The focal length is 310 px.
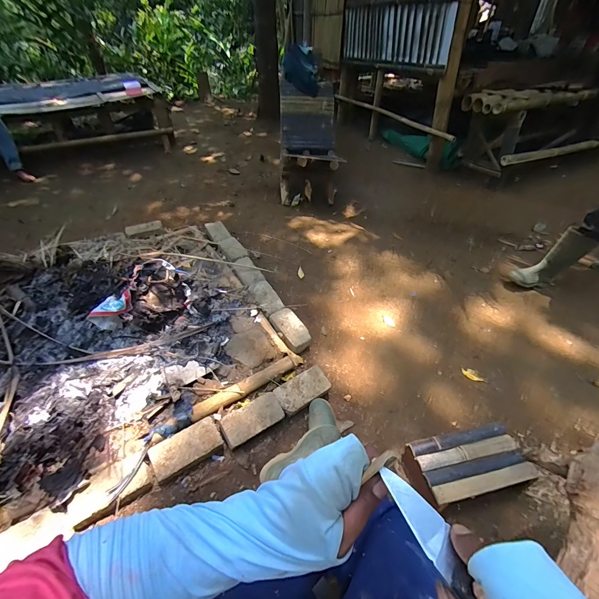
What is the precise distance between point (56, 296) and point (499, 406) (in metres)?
2.060

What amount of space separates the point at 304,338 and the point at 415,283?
793mm

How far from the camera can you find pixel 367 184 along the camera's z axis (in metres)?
2.578

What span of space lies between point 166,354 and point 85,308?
0.500 m

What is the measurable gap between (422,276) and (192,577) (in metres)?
1.804

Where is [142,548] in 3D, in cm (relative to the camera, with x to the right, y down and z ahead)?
(-14.2, 22.5, 28.5)

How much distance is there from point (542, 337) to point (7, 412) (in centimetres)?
228.3

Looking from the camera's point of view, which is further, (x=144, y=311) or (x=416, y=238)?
(x=416, y=238)

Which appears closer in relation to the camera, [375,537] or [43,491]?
[375,537]

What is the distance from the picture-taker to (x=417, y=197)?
2.426 m

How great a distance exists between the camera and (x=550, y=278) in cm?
178.1

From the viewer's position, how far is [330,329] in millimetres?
1510

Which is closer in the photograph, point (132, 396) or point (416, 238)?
point (132, 396)

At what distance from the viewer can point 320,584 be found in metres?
0.500

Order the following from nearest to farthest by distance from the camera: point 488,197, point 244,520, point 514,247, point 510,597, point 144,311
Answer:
point 510,597 < point 244,520 < point 144,311 < point 514,247 < point 488,197

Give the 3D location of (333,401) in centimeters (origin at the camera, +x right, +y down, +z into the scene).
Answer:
(13.6, 40.6, 125.9)

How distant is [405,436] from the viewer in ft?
3.758

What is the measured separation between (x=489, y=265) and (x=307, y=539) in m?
2.140

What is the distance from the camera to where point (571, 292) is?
1806 mm

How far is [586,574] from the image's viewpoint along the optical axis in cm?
41.7

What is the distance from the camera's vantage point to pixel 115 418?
1.101 meters

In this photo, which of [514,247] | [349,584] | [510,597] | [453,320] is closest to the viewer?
[510,597]

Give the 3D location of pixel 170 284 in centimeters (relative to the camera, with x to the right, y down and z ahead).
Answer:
(-58.5, -6.9, 142.8)
